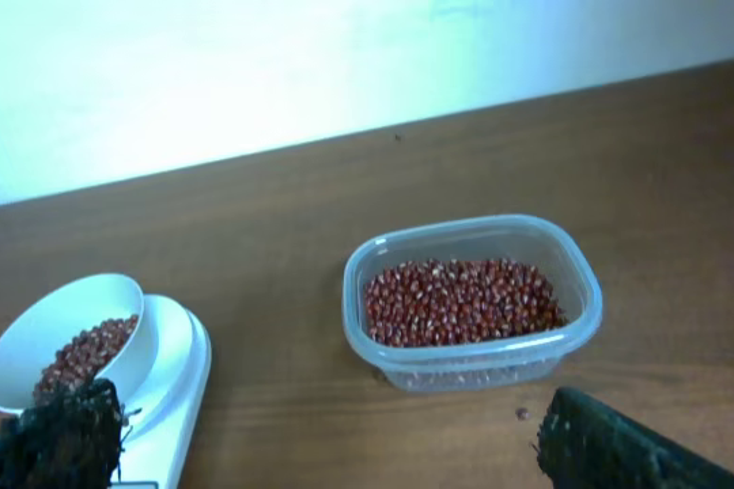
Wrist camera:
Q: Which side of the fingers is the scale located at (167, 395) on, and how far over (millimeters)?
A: Left: 127 millimeters.
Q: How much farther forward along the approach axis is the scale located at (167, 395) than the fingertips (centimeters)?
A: 17.7 centimeters.
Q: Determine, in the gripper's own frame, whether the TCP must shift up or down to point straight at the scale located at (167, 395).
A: Down.
